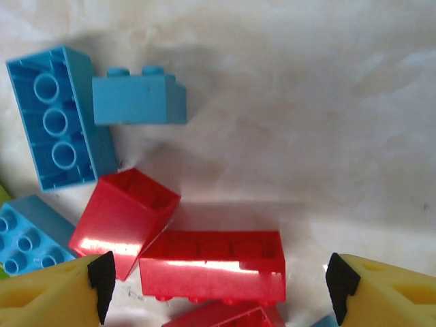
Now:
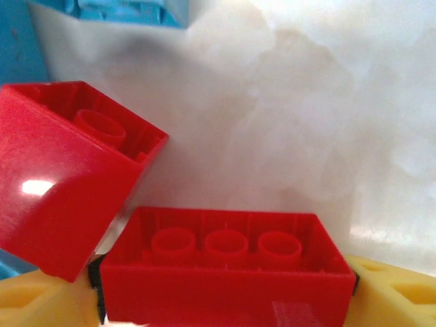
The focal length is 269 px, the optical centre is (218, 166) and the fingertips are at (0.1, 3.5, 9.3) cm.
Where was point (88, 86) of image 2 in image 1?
[137, 170]
